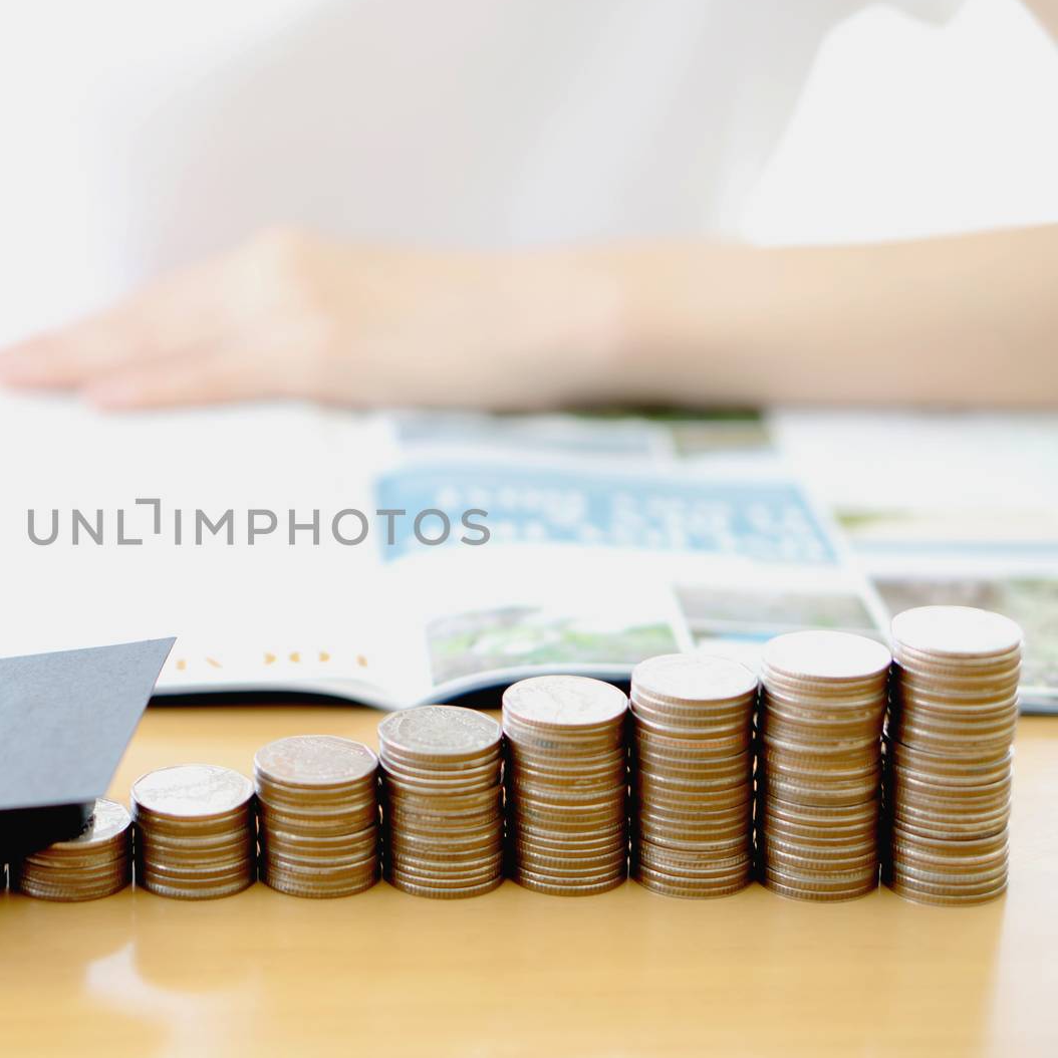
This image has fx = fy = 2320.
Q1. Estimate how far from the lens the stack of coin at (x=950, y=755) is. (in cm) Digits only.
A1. 40.7

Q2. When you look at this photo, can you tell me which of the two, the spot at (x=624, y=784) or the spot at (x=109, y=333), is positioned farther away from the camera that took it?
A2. spot at (x=109, y=333)

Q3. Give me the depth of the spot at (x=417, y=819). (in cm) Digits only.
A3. 41.6

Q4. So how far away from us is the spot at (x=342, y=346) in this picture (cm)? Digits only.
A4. 65.8

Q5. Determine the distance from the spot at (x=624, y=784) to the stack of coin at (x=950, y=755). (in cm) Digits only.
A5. 5.7

